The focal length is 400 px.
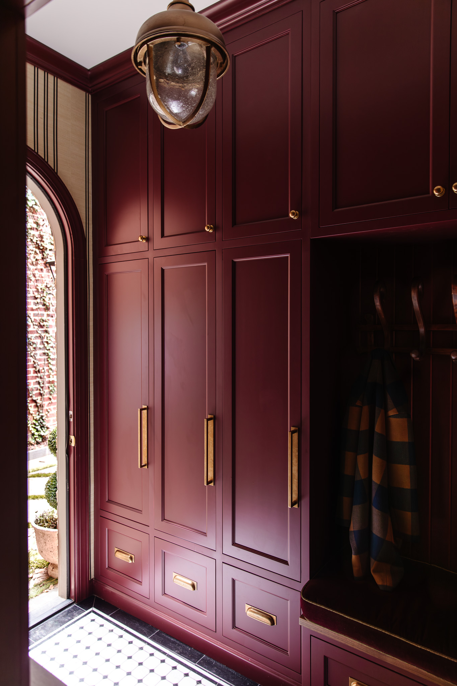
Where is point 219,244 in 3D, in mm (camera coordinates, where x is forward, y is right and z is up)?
(1765, -38, 432)

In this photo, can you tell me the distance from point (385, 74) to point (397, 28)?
137 millimetres

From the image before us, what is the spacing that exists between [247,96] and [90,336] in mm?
1476

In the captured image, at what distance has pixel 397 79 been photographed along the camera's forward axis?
1317 millimetres

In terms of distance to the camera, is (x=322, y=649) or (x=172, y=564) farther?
(x=172, y=564)

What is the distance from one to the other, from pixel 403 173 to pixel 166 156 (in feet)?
3.73

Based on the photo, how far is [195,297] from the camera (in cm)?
187

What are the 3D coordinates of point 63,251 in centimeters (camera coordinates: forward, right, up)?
(227, -93, 52)

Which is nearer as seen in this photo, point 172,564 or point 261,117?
point 261,117

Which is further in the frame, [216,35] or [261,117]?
[261,117]

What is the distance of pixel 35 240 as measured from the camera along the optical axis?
4.50 metres

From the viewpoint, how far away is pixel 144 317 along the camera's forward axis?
2.07m

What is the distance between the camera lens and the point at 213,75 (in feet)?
2.99

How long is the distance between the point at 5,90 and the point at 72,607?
262cm

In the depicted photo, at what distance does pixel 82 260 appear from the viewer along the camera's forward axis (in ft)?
7.51

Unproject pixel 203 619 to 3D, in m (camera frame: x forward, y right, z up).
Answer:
(1.85, -0.12, -1.27)

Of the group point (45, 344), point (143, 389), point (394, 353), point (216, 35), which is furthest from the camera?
point (45, 344)

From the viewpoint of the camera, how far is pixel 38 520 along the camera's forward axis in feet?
8.60

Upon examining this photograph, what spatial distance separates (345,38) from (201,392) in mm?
1462

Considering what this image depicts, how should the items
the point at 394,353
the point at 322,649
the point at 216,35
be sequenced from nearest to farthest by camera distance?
1. the point at 216,35
2. the point at 322,649
3. the point at 394,353

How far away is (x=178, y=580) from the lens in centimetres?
194

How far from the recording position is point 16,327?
279 mm

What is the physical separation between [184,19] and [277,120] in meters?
0.83
